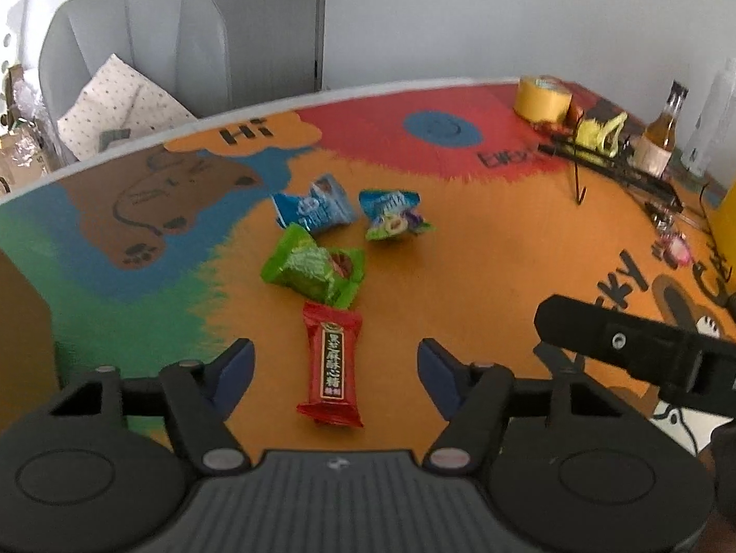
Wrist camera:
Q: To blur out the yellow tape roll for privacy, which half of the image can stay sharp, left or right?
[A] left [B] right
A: A
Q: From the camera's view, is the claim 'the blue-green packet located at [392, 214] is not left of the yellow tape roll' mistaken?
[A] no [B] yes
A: B
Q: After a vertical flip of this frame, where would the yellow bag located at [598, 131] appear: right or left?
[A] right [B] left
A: A
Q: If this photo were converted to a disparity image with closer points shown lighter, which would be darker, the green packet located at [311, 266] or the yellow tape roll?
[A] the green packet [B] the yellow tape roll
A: B
